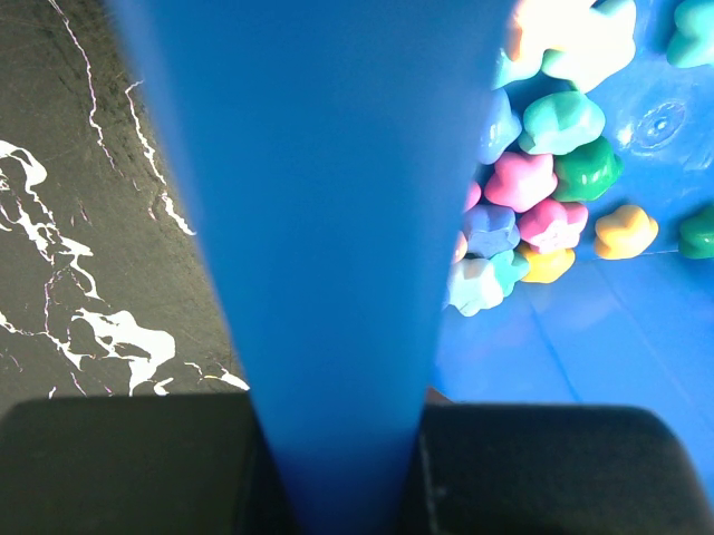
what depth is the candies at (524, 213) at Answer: Estimated at 16 cm.
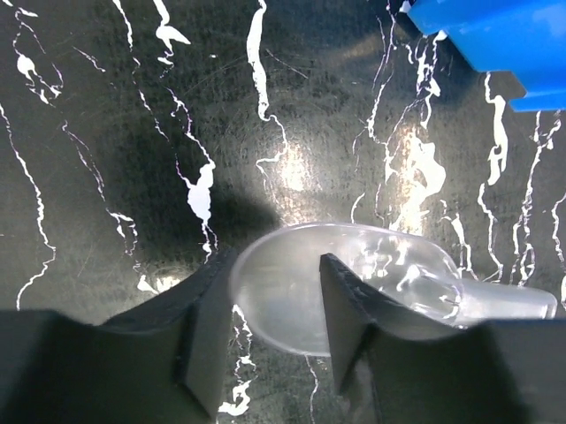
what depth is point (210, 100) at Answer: Estimated at 16 cm.
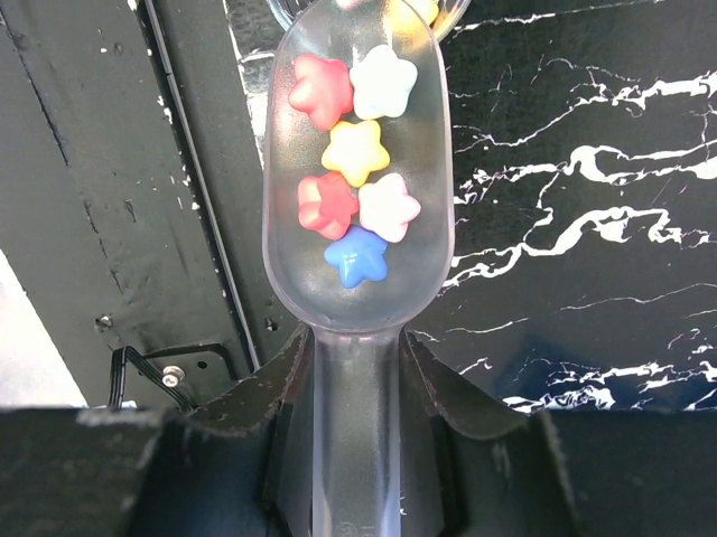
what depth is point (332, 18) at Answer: Estimated at 13 cm.
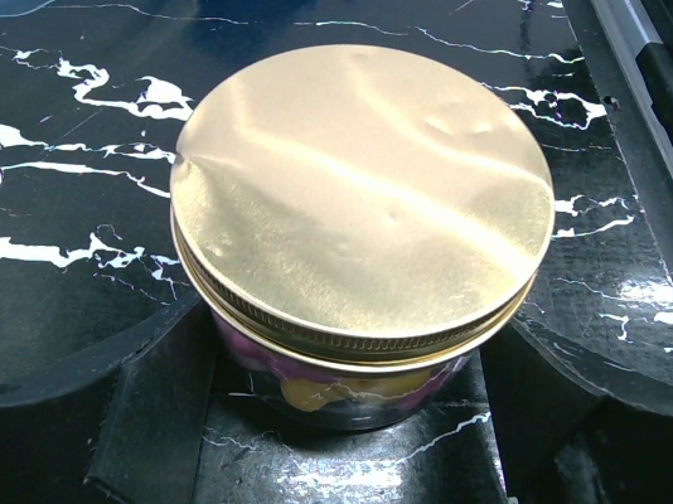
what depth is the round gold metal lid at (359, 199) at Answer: Estimated at 10 cm.
